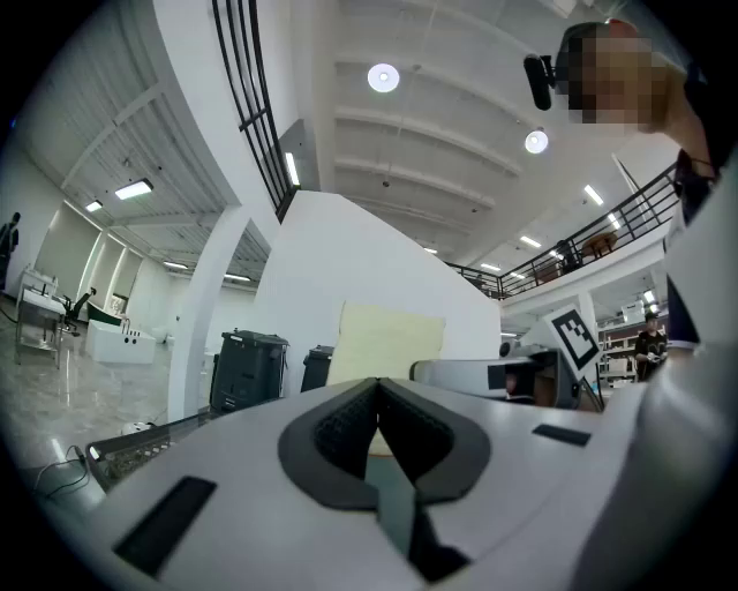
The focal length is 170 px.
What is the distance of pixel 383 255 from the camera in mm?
2695

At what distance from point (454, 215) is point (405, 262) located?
500.5 centimetres

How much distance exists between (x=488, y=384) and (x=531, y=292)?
5208 millimetres

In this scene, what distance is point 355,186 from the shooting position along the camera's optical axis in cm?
538.9

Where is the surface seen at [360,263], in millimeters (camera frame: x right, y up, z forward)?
(-168, 479, 2584)

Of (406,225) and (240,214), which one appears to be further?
(406,225)

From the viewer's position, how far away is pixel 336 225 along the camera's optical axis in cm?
274.1

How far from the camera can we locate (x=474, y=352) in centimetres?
244.6

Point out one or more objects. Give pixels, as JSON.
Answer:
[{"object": "bread", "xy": [389, 343]}]

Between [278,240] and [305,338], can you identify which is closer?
[305,338]

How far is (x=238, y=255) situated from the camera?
3.292 meters

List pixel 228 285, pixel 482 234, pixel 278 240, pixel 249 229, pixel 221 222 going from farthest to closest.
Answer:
1. pixel 482 234
2. pixel 228 285
3. pixel 278 240
4. pixel 249 229
5. pixel 221 222

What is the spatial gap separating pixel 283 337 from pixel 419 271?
7.259 feet

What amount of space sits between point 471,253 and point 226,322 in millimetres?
8871

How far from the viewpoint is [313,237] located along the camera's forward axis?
2.609 m

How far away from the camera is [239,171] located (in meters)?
1.300

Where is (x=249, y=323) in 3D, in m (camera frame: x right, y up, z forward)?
(-1.654, -0.384, 2.070)

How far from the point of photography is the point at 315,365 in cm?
143.2
